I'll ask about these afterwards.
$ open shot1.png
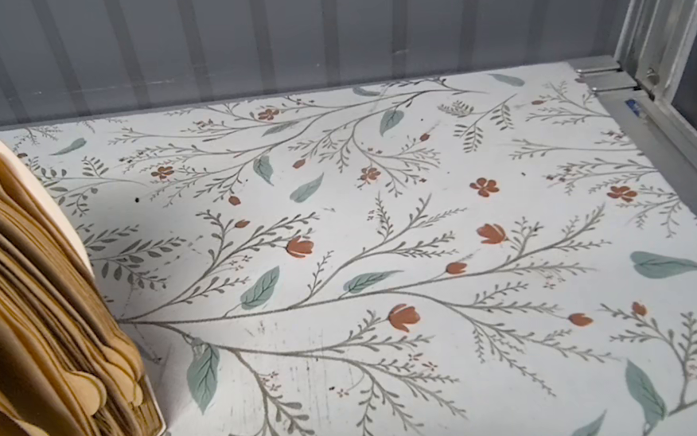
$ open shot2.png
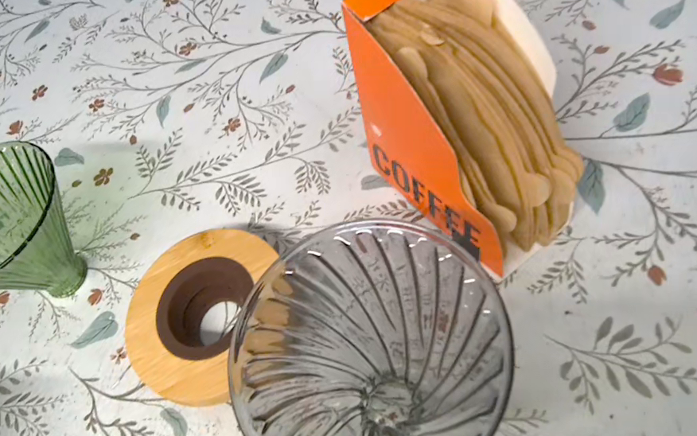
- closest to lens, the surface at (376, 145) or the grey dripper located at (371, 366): the grey dripper located at (371, 366)
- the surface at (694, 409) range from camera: 9.7 inches
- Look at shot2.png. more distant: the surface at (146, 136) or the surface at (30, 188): the surface at (146, 136)
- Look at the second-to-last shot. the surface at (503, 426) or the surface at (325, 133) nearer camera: the surface at (503, 426)
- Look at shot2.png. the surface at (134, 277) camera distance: 13.8 inches
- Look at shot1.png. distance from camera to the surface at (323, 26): 17.7 inches
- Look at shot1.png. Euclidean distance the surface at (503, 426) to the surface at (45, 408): 7.0 inches
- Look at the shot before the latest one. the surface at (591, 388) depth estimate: 9.0 inches
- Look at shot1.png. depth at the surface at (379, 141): 14.8 inches
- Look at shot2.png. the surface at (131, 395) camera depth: 12.0 inches
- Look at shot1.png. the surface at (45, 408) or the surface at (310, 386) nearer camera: the surface at (45, 408)
